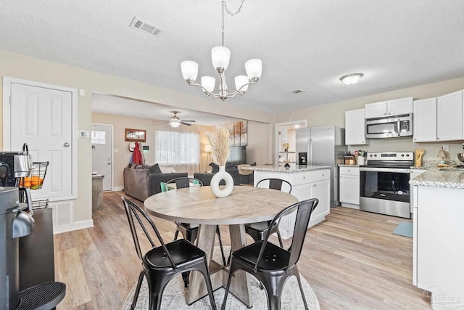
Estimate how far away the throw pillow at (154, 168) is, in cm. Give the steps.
Edge pixels: (149, 172), (160, 167)
True size ≈ 26.3 cm
Apparent size = √((160 − 149)² + (172 − 167)²) = 12 px
Focal length ≈ 220 px
Depth = focal length × true size / apparent size = 220 × 26.3 / 12 = 482.2 cm
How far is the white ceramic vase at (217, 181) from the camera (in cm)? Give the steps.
Edge pixels: (221, 166), (221, 197)
True size ≈ 25.0 cm
Apparent size = 197 − 166 = 31 px
Depth = focal length × true size / apparent size = 220 × 25.0 / 31 = 177.4 cm
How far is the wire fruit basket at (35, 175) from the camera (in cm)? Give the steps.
Edge pixels: (37, 161), (29, 189)
True size ≈ 17.2 cm
Apparent size = √((37 − 29)² + (189 − 161)²) = 29 px
Depth = focal length × true size / apparent size = 220 × 17.2 / 29 = 130.5 cm
